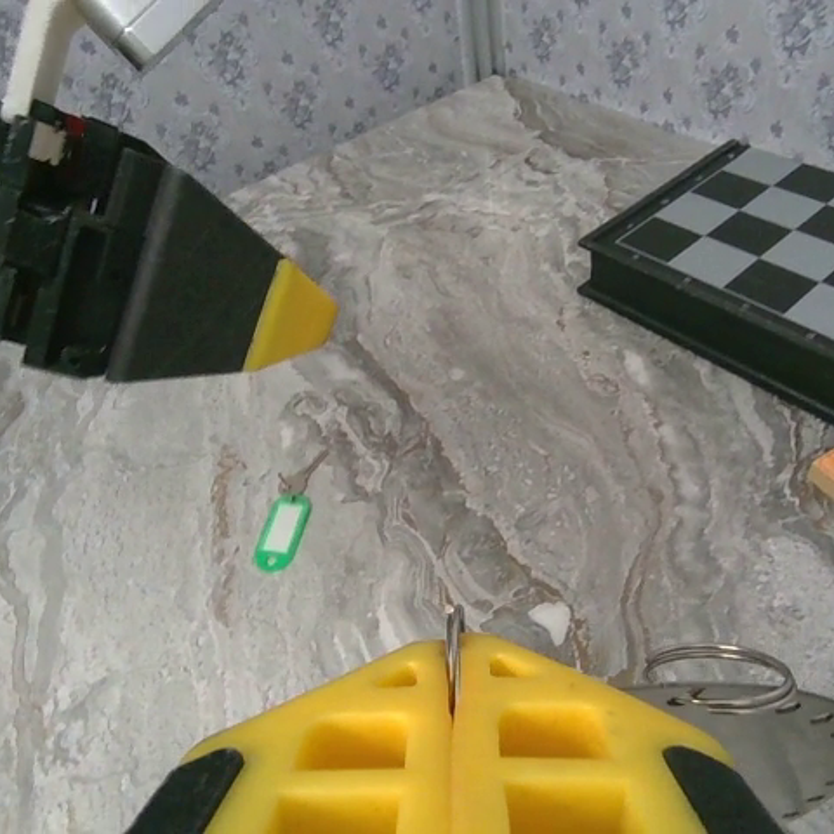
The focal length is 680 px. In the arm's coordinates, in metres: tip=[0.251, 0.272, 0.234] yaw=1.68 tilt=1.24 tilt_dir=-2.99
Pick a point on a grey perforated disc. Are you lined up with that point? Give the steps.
Grey perforated disc: pixel (798, 734)
Where the gripper would land, going straight down: below the picture
Gap right in the picture ≈ 0.069 m
Gap up in the picture ≈ 0.016 m
Picture right, in the arm's axes = (cos(yaw), sin(yaw)) = (cos(1.68), sin(1.68)) = (-0.109, 0.994)
Picture up, in the arm's axes = (-sin(yaw), cos(yaw)) = (-0.994, -0.109)
Move = gap right * picture right + gap up * picture up = 0.069 * (-0.109, 0.994) + 0.016 * (-0.994, -0.109) = (-0.023, 0.067) m
Goal = tip + move = (0.251, 0.272) + (-0.023, 0.067) = (0.228, 0.339) m
Distance to move = sqrt((-0.023)^2 + 0.067^2) = 0.071 m
Lined up (within 0.02 m)? 0.071 >= 0.02, so no
